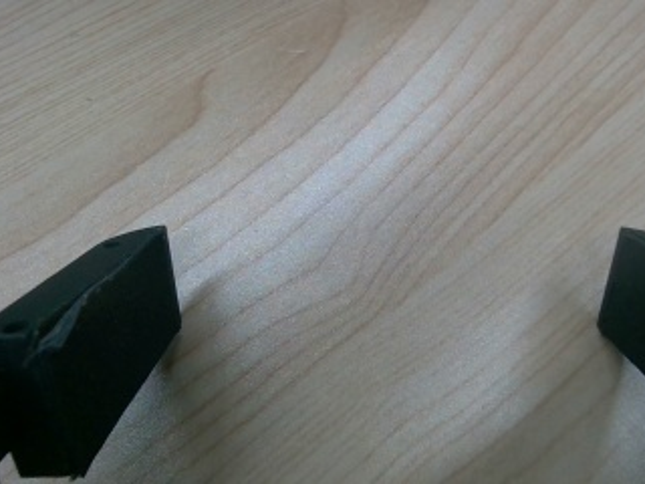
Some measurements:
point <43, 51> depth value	90 millimetres
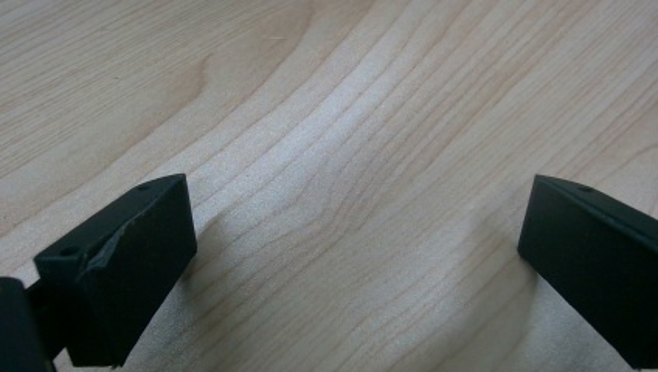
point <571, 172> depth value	75 millimetres
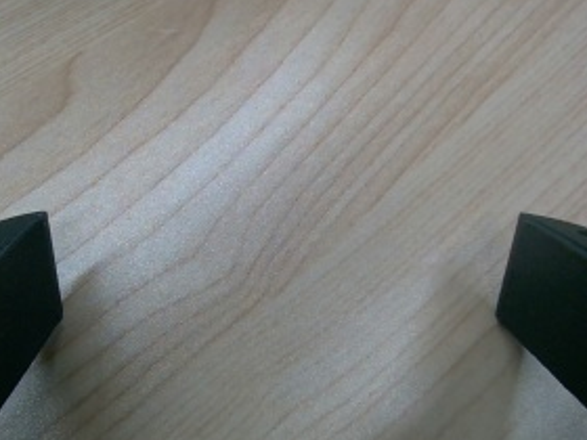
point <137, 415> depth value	59 millimetres
